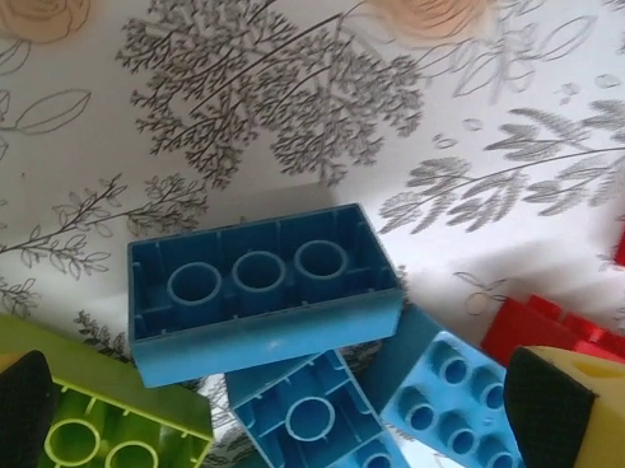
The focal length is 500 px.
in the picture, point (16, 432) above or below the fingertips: below
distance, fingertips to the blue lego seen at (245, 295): 2.8 cm
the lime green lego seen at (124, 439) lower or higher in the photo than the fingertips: lower
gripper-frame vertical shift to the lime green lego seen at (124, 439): down 4.0 cm
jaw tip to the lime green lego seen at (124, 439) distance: 5.8 cm
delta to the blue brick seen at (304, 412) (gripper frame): right 0.8 cm, down 4.3 cm, forward 2.7 cm
